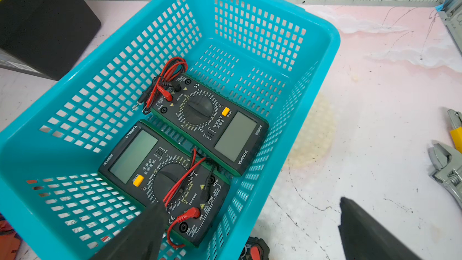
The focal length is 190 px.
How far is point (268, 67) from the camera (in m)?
0.348
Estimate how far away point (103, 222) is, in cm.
19.5
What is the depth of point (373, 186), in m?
0.268
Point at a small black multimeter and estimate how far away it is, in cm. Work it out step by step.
Position in the image: (214, 122)
Edge pixels: (194, 143), (228, 99)
Span in the image = √((228 - 194)² + (143 - 99)²) = 56 px
True span ≈ 7.8 cm
Distance from the camera = focal length × true span / span in the image = 190 × 7.8 / 56 = 26.5 cm
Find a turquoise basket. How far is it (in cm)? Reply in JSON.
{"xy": [258, 48], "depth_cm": 33.7}
